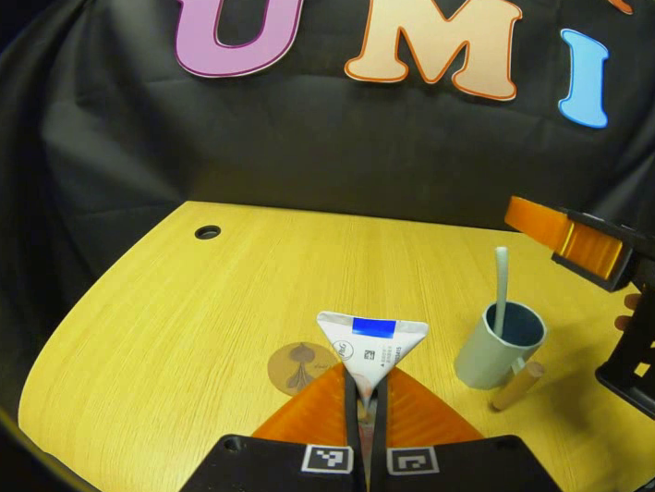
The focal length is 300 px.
pixel (x=335, y=67) depth from viewpoint:
44 cm.
closest between pixel (x=593, y=82) and pixel (x=509, y=441):
Pixel (x=509, y=441).
pixel (x=539, y=247) distance from viewpoint:
56 cm.
camera-to-pixel (x=349, y=244) distance:
54 cm.
pixel (x=574, y=136) camera depth:
44 cm.
